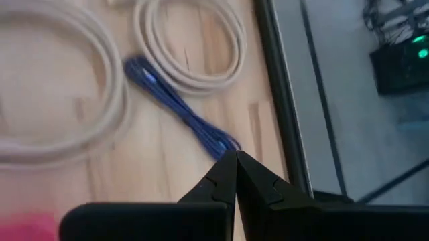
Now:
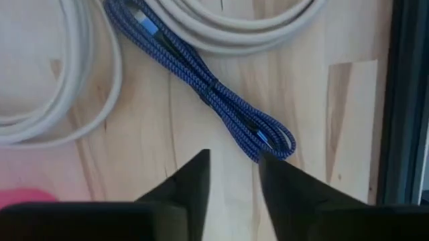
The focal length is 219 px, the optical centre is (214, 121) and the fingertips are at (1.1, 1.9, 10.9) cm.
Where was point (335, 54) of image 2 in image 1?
[249, 98]
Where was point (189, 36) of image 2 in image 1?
[175, 83]
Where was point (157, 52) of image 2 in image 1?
[158, 93]
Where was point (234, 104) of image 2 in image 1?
[204, 125]
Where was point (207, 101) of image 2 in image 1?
[189, 123]
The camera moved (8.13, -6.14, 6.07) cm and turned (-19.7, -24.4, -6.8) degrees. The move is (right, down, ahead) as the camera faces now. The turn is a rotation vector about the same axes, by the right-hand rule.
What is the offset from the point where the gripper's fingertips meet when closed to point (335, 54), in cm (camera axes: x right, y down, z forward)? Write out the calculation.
Match in image 1: (249, 98)
Lens distortion: small
Without the rotation = (249, 98) rotated by (19.7, 24.4, 6.8) degrees = (380, 14)
Parallax in x = 380 - 335 = 45 px
Pixels from centre = 380 - 214 = 166 px
Depth = (focal length * move right - pixels from centre * move ahead) / parallax = (219 * 8.13 - 166 * 6.07) / 45 = (1780.47 - 1007.62) / 45 = 772.85 / 45 = 17.2 cm
Right of the camera: about 9.7 cm
Down from the camera: about -5.3 cm
From the fingertips = (right, down, depth) - fingertips = (9.7, -5.3, 17.2) - (1.1, 1.9, 10.9) = (8.6, -7.2, 6.3) cm
Would closing now pinch that exact spot? no
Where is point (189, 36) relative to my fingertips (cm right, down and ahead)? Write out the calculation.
Match in image 1: (175, 83)
Lens distortion: small
Without the rotation = (175, 83) rotated by (19.7, 24.4, 6.8) degrees = (283, -5)
Parallax in x = 283 - 189 = 94 px
Pixels from centre = 283 - 214 = 69 px
Depth = (focal length * move right - pixels from centre * move ahead) / parallax = (219 * 8.13 - 69 * 6.07) / 94 = (1780.47 - 418.83) / 94 = 1361.64 / 94 = 14.5 cm
Right of the camera = (x - centre x) * depth / focal length = (189 - 214) * 14.5 / 219 = -1.7 cm
Down from the camera = (y - centre y) * depth / focal length = (36 - 121) * 14.5 / 219 = -5.6 cm
From the fingertips = (right, down, depth) - fingertips = (-1.7, -5.6, 14.5) - (1.1, 1.9, 10.9) = (-2.8, -7.5, 3.6) cm
Would closing now pinch that exact spot? no
